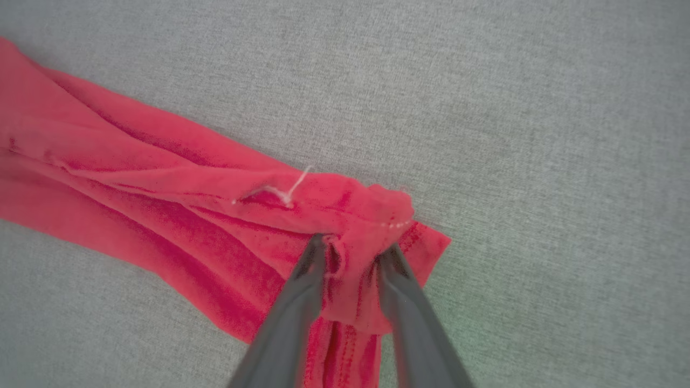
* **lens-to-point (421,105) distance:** 15.1 centimeters
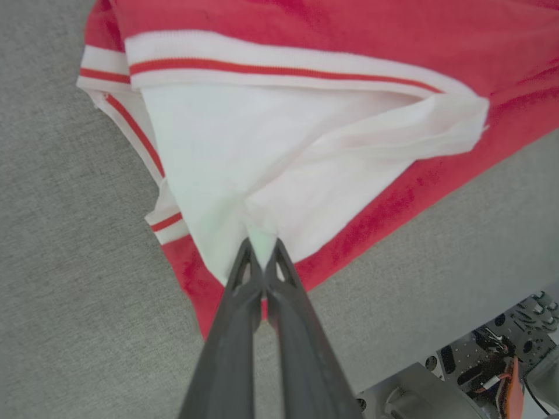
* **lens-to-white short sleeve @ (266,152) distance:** 13.3 centimeters
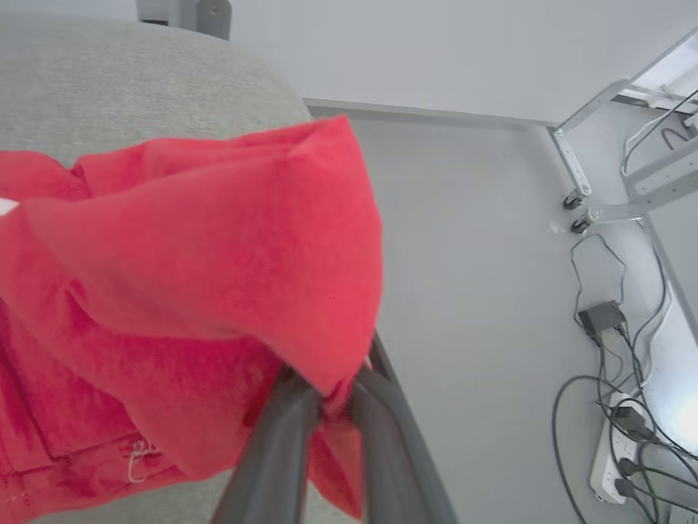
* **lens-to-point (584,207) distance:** 113.3 centimeters
